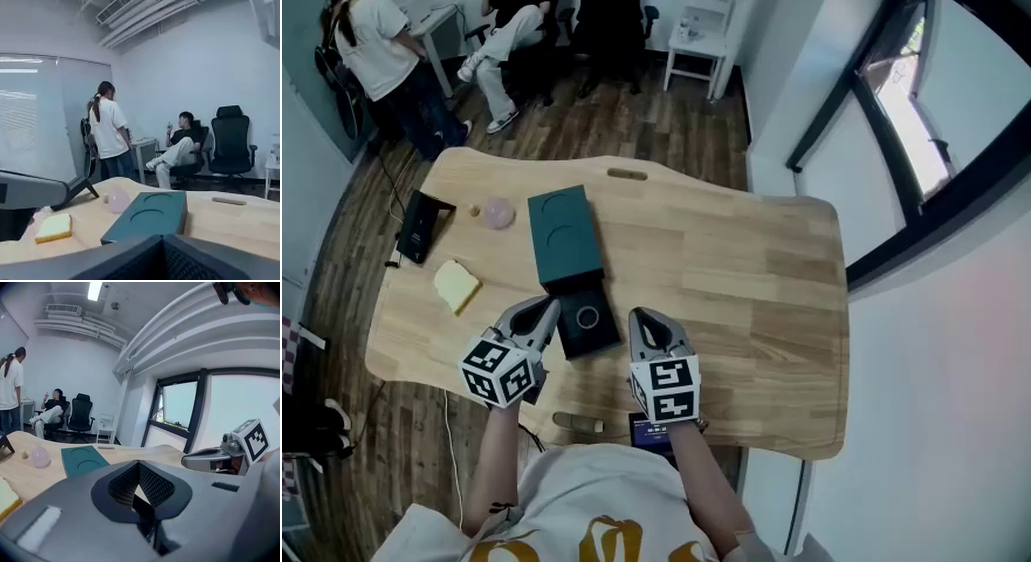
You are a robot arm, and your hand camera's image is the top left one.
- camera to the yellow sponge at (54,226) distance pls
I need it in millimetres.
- It's 462 millimetres away.
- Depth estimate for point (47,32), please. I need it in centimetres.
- That's 249.3 centimetres.
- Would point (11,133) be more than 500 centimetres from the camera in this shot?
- no
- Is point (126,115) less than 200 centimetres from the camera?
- no
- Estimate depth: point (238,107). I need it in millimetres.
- Close to 1981 millimetres.
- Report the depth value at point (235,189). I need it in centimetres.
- Roughly 196.4 centimetres from the viewpoint.
